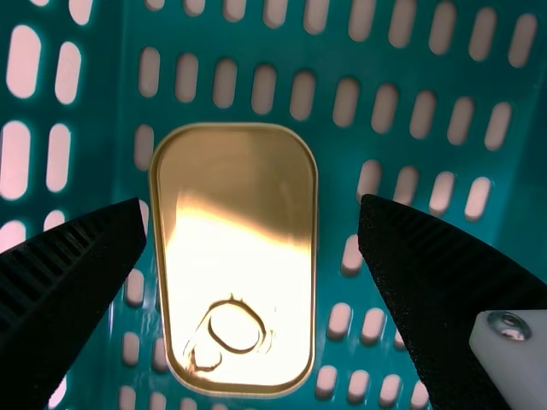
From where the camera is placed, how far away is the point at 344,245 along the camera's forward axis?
0.531 ft

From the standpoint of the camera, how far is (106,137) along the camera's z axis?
14.9 cm

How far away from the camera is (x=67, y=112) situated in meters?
0.13

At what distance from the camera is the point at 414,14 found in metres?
0.14

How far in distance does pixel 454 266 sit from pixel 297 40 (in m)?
0.11

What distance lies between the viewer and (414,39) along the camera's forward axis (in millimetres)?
142

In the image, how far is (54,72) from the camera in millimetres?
119

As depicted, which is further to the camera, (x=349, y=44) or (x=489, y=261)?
(x=349, y=44)

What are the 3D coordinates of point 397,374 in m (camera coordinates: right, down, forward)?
(0.066, 0.093, 0.177)

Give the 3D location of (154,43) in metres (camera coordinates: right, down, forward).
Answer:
(-0.052, -0.068, 0.145)

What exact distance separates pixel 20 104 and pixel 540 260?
20.9 cm

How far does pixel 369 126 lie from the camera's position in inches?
5.92

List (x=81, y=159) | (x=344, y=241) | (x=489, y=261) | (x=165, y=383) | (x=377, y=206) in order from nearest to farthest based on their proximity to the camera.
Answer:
1. (x=489, y=261)
2. (x=377, y=206)
3. (x=81, y=159)
4. (x=344, y=241)
5. (x=165, y=383)

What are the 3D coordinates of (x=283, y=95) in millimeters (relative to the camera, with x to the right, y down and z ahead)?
(4, -47, 149)

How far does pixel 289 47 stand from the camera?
0.473 ft

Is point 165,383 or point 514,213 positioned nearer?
point 514,213

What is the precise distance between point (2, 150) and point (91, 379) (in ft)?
0.43

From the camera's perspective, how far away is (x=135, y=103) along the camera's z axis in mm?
151

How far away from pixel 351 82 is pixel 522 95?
0.248 feet

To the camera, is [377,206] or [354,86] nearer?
[377,206]

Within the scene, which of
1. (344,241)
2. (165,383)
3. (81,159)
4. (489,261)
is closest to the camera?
(489,261)

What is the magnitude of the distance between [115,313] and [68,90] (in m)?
0.11

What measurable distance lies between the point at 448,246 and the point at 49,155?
13.9cm
